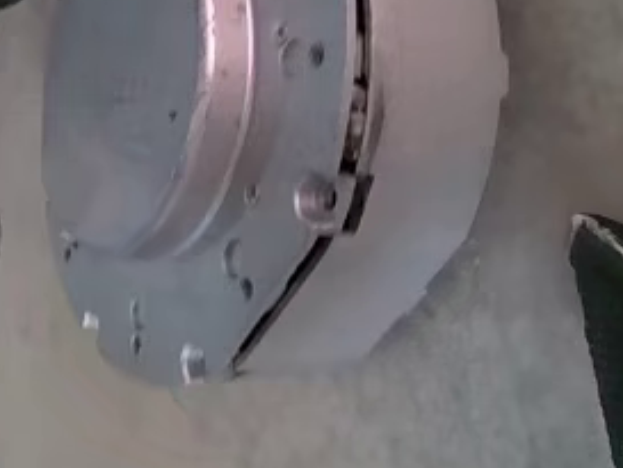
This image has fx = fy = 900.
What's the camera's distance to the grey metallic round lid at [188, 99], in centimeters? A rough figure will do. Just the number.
11

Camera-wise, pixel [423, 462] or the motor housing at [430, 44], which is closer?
motor housing at [430, 44]

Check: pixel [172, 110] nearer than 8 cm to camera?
No.

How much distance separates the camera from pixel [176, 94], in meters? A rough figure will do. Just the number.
0.11

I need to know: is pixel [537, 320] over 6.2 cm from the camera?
Yes.

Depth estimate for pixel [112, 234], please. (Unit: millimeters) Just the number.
126

